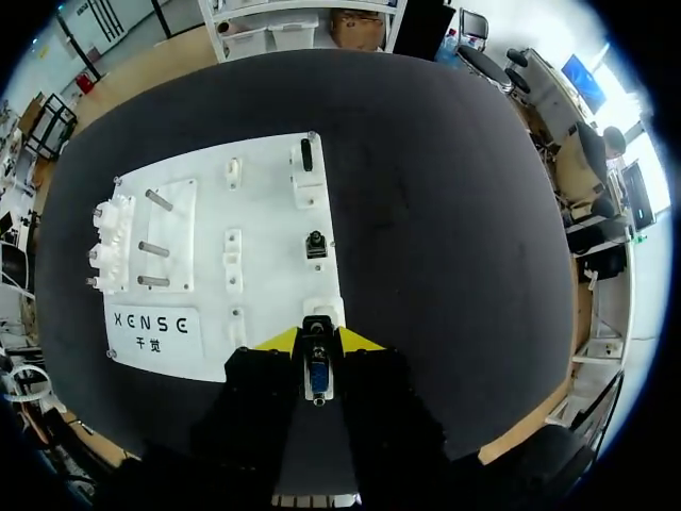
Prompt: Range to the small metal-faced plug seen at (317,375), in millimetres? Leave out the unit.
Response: 97

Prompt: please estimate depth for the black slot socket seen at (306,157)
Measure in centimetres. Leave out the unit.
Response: 17.6

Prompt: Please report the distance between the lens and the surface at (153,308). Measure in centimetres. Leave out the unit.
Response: 17.9

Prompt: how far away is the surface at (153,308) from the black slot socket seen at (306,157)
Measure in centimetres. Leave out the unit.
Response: 21.6

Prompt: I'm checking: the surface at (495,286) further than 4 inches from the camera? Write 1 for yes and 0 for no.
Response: 1

